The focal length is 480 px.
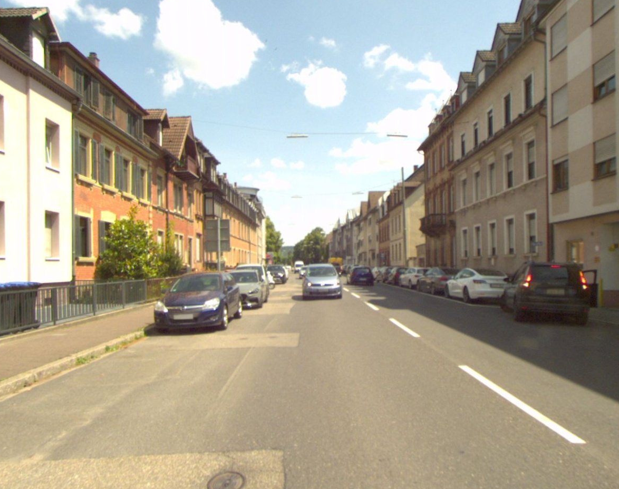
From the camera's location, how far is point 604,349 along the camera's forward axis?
30.7ft

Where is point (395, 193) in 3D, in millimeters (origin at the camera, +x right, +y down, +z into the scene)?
(10499, -6215, 59534)

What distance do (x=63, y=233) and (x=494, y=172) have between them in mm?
21899

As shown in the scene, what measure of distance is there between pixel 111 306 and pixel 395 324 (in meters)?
8.45

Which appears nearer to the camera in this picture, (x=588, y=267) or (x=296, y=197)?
(x=588, y=267)

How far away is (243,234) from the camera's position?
58639mm

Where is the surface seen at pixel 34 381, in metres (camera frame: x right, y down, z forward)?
(-4.04, 2.02, 6.93)

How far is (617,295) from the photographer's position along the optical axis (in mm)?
16661

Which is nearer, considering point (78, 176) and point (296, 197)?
point (78, 176)

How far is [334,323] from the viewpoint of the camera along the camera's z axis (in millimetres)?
13270

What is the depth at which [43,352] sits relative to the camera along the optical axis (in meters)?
9.10

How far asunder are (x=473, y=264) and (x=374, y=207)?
41564mm

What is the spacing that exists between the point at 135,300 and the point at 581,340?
528 inches

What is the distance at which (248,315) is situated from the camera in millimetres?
15928

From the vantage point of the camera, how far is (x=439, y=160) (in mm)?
38312

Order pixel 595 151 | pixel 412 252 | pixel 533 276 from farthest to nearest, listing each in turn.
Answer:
pixel 412 252
pixel 595 151
pixel 533 276

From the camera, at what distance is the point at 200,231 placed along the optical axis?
37337mm

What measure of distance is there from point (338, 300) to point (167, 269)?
8178mm

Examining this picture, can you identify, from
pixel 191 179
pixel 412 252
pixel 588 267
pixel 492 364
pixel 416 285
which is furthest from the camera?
pixel 412 252

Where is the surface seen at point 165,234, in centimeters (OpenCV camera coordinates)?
(-864, -53, 2878)

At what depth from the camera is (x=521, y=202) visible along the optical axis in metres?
23.2

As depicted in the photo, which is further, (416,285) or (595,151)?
(416,285)

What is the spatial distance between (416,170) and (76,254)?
165 ft
